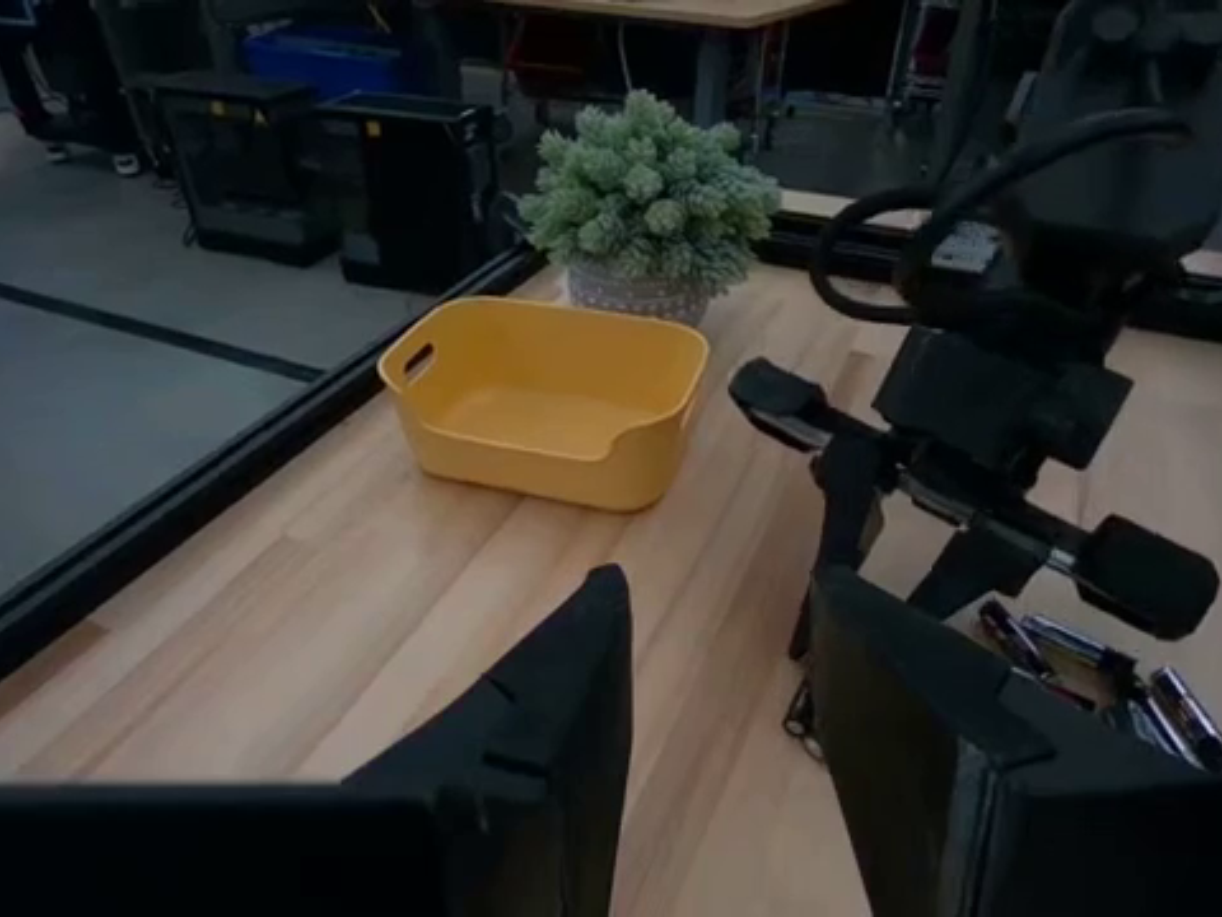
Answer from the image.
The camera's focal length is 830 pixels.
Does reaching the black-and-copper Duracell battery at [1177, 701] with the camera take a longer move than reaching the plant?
no
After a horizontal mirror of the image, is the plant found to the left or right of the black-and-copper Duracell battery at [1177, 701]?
right
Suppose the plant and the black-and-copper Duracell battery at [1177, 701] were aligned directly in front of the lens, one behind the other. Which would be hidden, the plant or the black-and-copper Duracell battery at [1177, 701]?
the plant
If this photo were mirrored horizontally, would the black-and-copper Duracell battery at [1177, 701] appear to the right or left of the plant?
left
